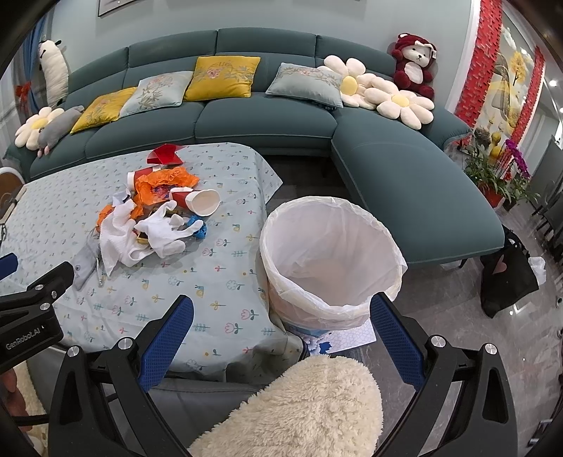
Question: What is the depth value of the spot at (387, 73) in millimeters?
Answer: It's roughly 1240 millimetres from the lens.

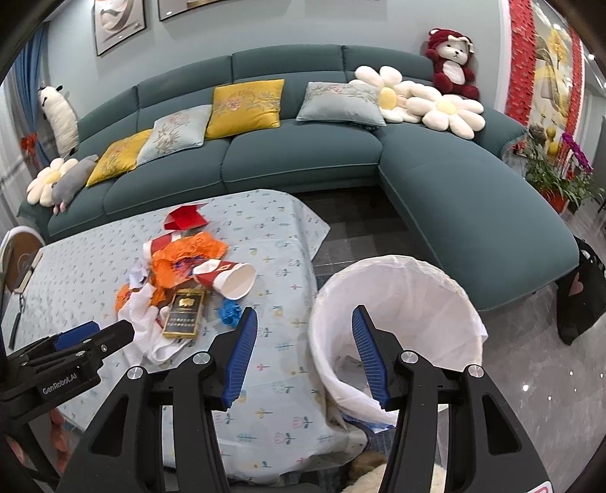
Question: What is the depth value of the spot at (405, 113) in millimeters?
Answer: It's roughly 1114 millimetres from the lens.

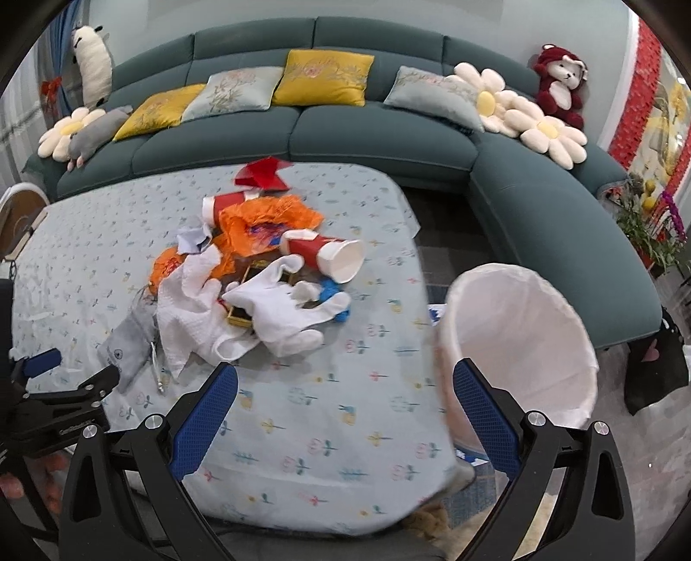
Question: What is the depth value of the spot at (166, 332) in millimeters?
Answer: It's roughly 223 millimetres from the lens.

